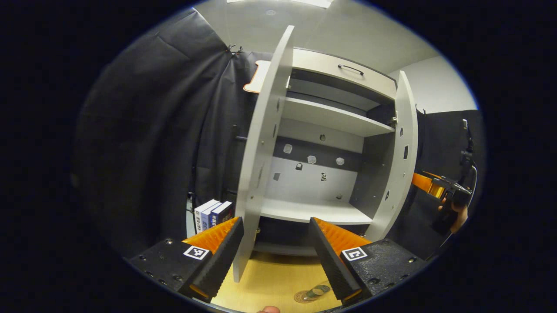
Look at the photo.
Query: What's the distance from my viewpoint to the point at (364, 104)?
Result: 0.557 meters from the camera.
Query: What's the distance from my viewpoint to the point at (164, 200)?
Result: 0.451 meters from the camera.
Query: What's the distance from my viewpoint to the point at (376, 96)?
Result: 0.434 meters from the camera.
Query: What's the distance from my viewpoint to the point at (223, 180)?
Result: 0.718 meters from the camera.
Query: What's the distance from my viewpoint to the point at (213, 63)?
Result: 0.486 meters from the camera.
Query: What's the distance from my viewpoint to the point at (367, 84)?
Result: 0.399 meters from the camera.
